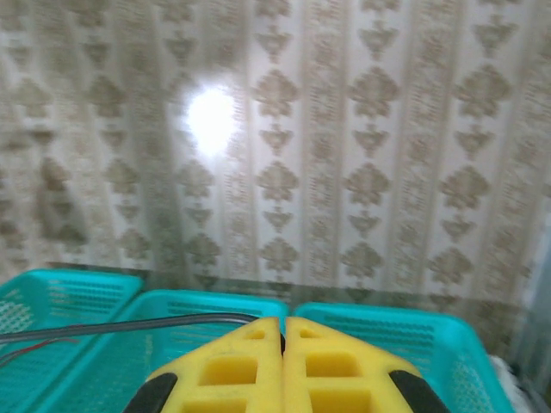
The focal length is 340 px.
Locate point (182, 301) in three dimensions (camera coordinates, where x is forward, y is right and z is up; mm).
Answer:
(579, -164, -165)

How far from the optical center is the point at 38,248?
692 mm

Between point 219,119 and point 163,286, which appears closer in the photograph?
point 219,119

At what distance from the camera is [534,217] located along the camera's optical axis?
49.2 cm

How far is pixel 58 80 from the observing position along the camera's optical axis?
1.799 ft

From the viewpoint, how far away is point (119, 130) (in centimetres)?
56.2

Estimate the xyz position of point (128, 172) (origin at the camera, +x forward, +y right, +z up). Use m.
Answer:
(0.589, -0.262, 0.059)

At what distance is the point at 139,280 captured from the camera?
2.044ft

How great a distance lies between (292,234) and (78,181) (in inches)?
15.92

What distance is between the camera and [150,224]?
620 mm

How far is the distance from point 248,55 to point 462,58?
0.289 m

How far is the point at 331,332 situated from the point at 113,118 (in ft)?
1.913

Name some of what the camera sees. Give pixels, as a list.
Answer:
- black cable (128, 325)

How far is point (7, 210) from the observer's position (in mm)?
670

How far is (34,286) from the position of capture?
0.652 metres

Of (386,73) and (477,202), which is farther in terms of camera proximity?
(477,202)

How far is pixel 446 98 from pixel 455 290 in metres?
0.313

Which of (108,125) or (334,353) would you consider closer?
(334,353)
